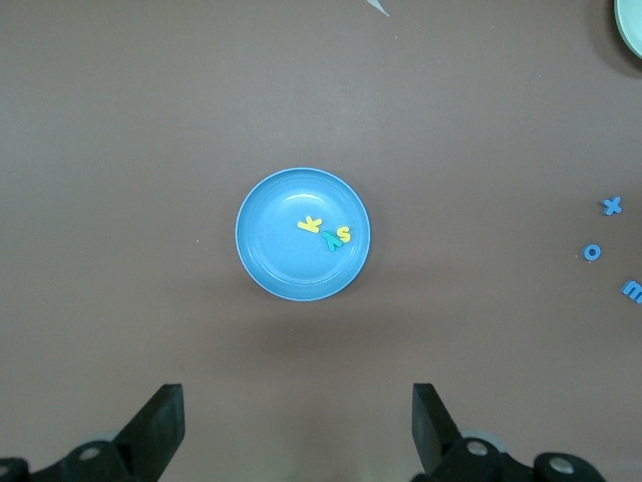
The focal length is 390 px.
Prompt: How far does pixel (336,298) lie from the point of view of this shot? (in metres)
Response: 0.607 metres.

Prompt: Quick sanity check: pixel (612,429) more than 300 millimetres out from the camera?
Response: yes

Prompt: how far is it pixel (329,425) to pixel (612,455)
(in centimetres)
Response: I get 47.8 centimetres.

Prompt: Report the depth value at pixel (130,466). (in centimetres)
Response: Depth: 11.1 centimetres.

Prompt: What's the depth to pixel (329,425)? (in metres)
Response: 0.640 metres or so.

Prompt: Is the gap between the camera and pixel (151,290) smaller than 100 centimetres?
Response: yes

